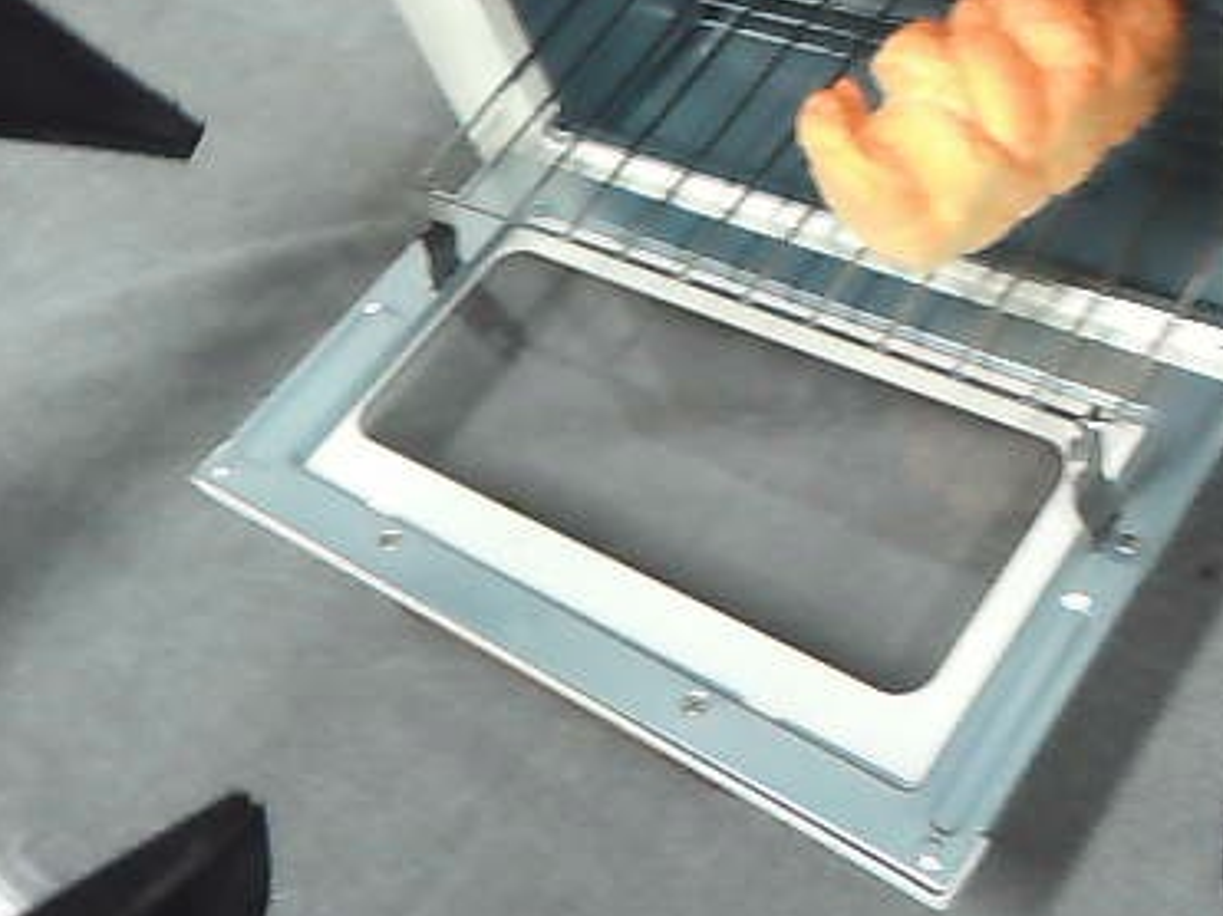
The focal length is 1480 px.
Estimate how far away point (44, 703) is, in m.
0.51
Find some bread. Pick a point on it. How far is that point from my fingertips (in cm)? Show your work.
Where the fingertips would meet: pixel (756, 836), depth ≈ 12.3 cm
Bread: pixel (1003, 90), depth ≈ 37.4 cm
Forward = object depth - fingertip depth = 37.4 - 12.3 = 25.1 cm
Right of the fingertips ≈ 6.4 cm
Down from the fingertips ≈ -12.8 cm
Total distance = sqrt(forward^2 + right^2 + down^2) = sqrt(25.1^2 + 6.4^2 + (-12.8)^2) = 28.9 cm
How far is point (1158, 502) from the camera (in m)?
0.39
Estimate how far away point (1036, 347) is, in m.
0.44
